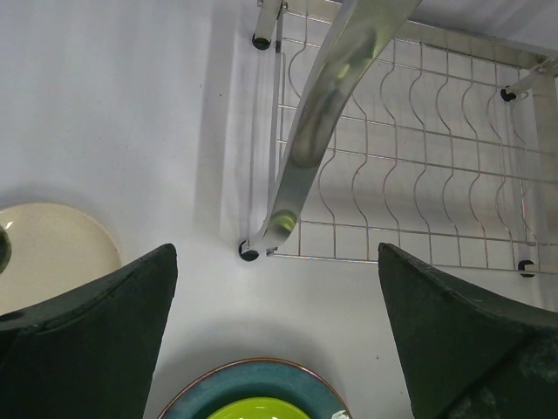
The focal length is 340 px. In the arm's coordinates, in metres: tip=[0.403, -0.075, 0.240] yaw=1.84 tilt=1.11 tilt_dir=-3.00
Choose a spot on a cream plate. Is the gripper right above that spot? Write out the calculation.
Cream plate: at (52, 249)
Spot straight below the gripper: (229, 273)
Error right in the image ≈ -0.171 m
Error up in the image ≈ 0.022 m
Image right, in the arm's axes = (cos(yaw), sin(yaw)) = (cos(1.84), sin(1.84)) = (-0.266, 0.964)
Image up, in the arm's axes = (-sin(yaw), cos(yaw)) = (-0.964, -0.266)
Move = error right · image right + error up · image up = -0.171 · (-0.266, 0.964) + 0.022 · (-0.964, -0.266) = (0.024, -0.171) m
Target = tip + move = (0.403, -0.075) + (0.024, -0.171) = (0.427, -0.246) m
Length of the move = √(0.024² + (-0.171)²) = 0.173 m
Lined up (within 0.02 m)? 0.173 ≥ 0.02, so no
